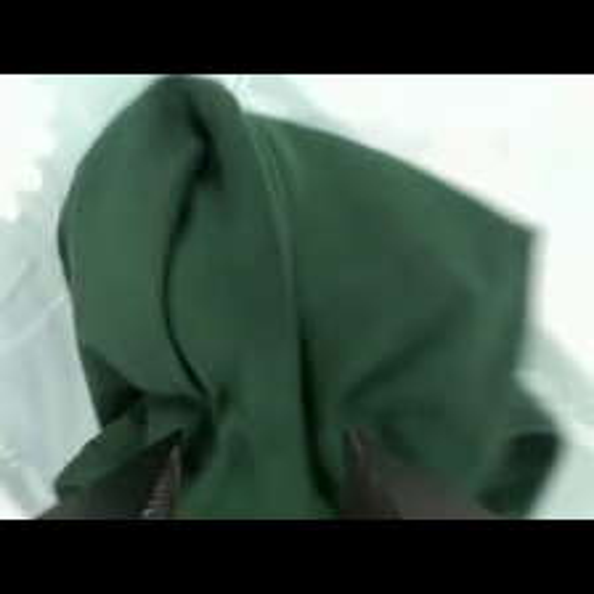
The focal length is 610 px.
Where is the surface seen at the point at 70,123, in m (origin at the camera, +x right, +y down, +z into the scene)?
(-0.093, -0.103, 0.303)

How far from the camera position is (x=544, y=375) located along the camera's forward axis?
0.869 feet

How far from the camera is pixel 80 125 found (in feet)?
0.99

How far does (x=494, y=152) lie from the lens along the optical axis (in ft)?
0.83

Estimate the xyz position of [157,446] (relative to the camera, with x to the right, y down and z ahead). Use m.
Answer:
(-0.029, 0.034, 0.175)

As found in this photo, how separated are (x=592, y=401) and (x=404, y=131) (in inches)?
5.59

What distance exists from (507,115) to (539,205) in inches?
1.54

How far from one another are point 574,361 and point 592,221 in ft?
0.20

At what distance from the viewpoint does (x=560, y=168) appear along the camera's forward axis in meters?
0.25

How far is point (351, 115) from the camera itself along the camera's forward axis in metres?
0.27

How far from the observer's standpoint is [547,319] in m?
0.26

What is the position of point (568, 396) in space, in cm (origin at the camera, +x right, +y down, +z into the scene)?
(13.5, 2.9, 26.5)

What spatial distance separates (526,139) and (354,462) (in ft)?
0.52

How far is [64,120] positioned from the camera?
304mm

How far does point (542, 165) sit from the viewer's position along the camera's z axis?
25.0 cm

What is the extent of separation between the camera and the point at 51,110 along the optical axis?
304 millimetres
